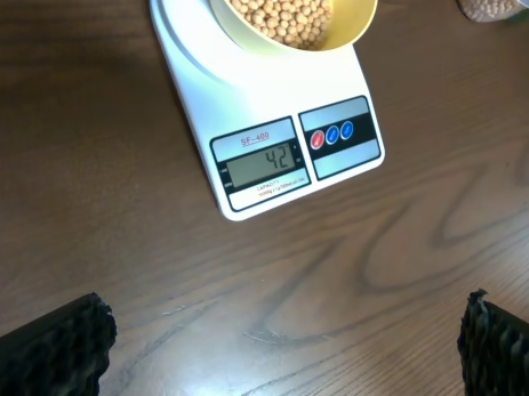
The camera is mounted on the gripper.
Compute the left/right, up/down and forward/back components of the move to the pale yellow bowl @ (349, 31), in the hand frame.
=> Right: 1.6 inches, then up: 2.3 inches, then forward: 8.2 inches.
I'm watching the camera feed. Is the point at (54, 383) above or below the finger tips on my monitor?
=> Below.
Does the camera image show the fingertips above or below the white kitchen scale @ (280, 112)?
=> Below.
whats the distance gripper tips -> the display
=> Approx. 7.6 inches.
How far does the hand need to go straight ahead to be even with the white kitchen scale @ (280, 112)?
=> Approx. 8.2 inches.
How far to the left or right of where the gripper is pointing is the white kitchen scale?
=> Left: 0.3 inches.
